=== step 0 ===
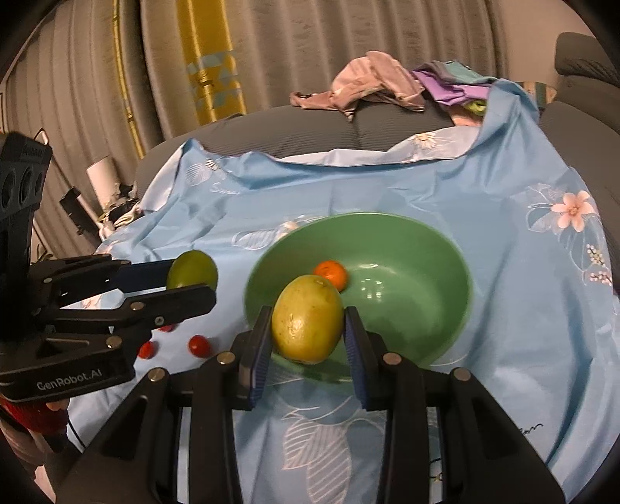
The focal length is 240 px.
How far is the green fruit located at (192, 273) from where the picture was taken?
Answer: 126 millimeters
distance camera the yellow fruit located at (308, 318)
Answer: 98 millimeters
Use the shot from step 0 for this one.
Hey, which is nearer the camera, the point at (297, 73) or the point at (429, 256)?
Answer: the point at (429, 256)
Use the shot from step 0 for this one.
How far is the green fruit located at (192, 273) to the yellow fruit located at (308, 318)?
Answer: 75 millimeters
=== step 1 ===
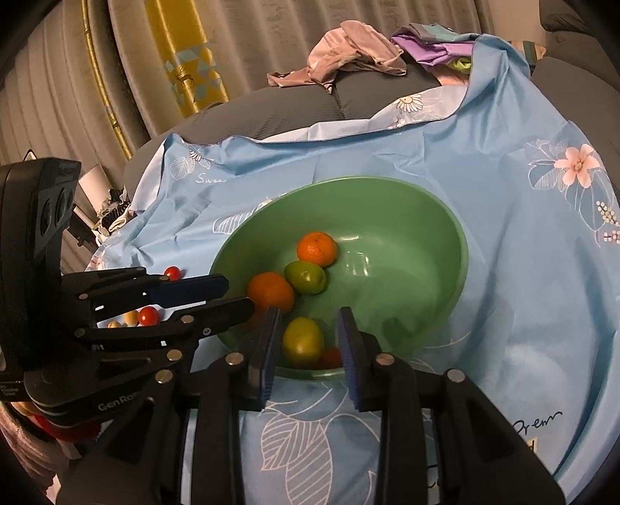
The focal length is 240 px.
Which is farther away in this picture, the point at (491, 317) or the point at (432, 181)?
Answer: the point at (432, 181)
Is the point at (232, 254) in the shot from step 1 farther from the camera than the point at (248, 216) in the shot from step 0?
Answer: nope
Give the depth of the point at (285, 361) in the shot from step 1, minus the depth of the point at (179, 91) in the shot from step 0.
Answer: -631 millimeters
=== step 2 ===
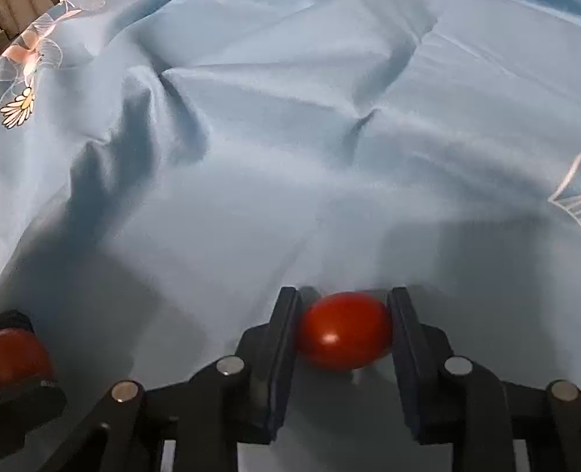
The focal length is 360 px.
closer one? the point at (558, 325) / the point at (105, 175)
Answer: the point at (558, 325)
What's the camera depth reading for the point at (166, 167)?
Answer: 164 millimeters
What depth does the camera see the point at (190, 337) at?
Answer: 128 millimeters
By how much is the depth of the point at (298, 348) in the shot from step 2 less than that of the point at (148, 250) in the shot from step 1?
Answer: 269 millimeters
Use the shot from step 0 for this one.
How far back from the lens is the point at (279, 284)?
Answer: 261 millimeters
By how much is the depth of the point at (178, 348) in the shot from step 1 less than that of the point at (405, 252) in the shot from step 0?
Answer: 176 millimeters
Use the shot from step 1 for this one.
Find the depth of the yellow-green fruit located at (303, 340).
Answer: 168 millimeters
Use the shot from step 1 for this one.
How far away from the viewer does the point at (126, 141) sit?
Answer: 839 millimeters
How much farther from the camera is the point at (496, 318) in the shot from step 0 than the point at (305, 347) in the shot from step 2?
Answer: 85 millimeters
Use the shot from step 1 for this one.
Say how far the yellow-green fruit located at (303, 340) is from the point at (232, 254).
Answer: 107 millimeters
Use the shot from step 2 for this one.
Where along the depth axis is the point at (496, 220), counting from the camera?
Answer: 125 millimeters
